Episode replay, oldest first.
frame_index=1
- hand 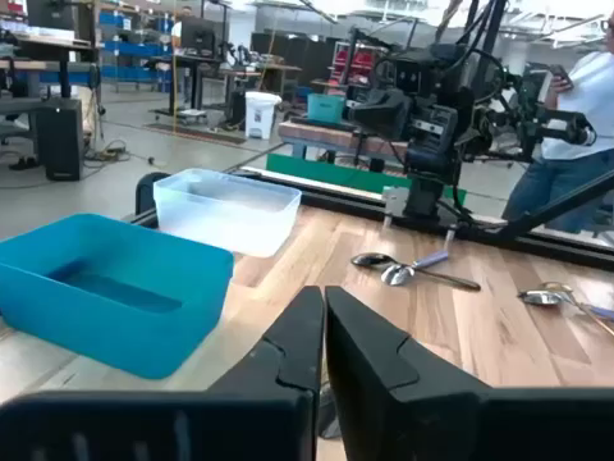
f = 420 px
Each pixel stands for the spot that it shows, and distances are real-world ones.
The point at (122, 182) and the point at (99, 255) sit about 316.2 centimetres from each other.
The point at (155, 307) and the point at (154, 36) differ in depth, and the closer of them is the point at (155, 307).
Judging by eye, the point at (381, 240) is 66.9 centimetres from the camera.
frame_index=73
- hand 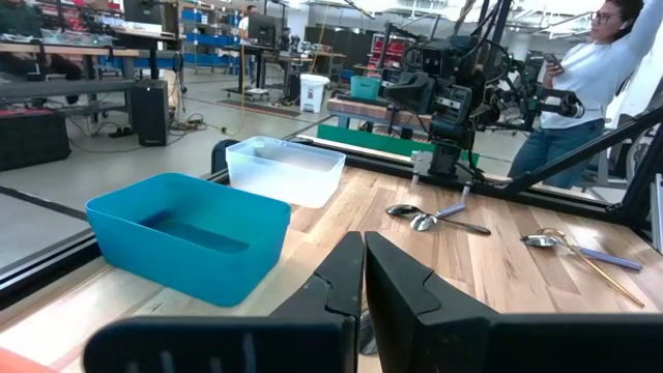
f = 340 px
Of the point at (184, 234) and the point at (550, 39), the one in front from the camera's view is the point at (184, 234).
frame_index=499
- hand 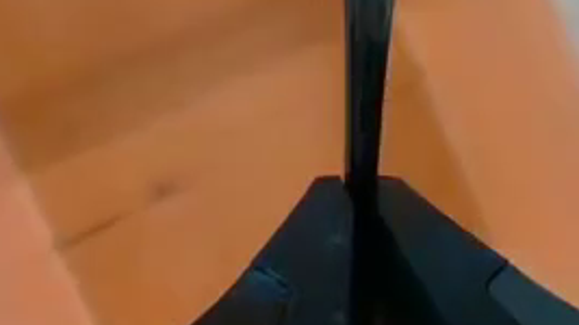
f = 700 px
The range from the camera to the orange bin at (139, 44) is 18.3 centimetres.
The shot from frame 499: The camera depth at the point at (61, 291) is 19.0 centimetres.
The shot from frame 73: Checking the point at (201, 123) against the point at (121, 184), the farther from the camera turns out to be the point at (201, 123).
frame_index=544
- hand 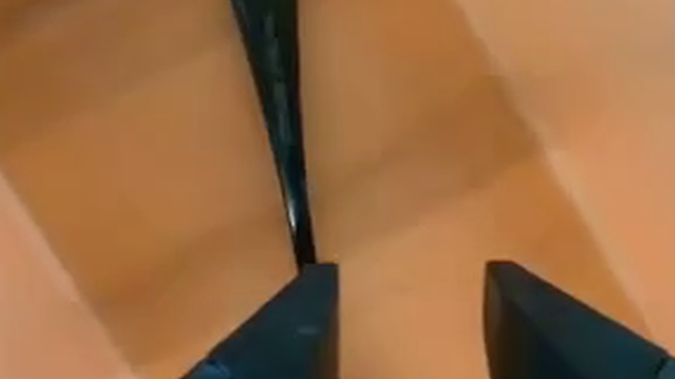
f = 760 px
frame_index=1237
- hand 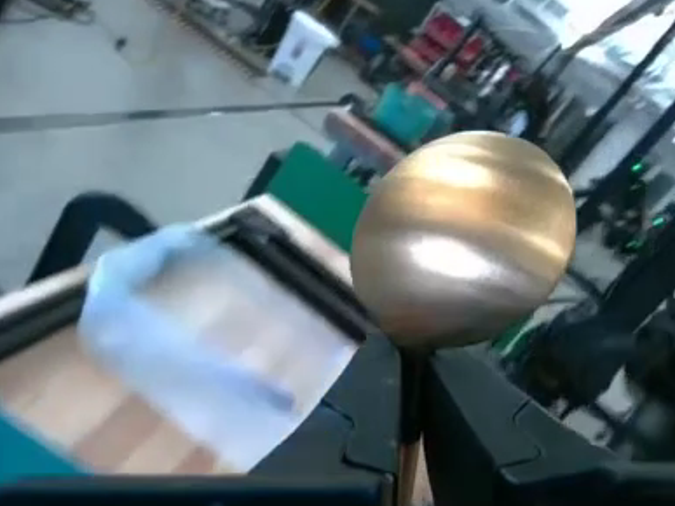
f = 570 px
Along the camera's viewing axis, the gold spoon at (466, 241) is 9.0 centimetres out.
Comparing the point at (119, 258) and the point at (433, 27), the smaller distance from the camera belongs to the point at (119, 258).
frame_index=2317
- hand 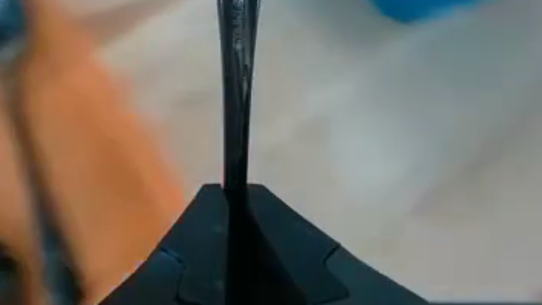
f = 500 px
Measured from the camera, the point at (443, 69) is 27.7 centimetres away.
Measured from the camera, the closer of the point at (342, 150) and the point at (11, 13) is the point at (11, 13).
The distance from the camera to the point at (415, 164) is 26.7 centimetres.
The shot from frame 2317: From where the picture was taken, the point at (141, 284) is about 6.2 centimetres away.
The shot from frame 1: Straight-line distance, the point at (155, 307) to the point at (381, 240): 38.1 centimetres.
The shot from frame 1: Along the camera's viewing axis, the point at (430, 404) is 4.9 centimetres out.
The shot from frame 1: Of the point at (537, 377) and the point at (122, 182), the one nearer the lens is the point at (537, 377).
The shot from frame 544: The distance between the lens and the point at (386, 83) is 17.9 centimetres.
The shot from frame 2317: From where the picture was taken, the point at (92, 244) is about 22.8 centimetres away.
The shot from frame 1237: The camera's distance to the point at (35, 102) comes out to 243.4 centimetres.
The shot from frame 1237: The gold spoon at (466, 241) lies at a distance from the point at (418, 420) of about 3.0 centimetres.
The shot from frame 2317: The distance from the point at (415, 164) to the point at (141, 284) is 22.3 centimetres.
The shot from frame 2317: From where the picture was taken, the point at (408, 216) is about 26.3 centimetres away.
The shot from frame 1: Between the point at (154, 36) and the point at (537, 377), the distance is 524.8 centimetres.
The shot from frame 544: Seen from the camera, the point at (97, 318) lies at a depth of 17.5 centimetres.
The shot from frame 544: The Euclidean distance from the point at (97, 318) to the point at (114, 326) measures 0.4 centimetres.
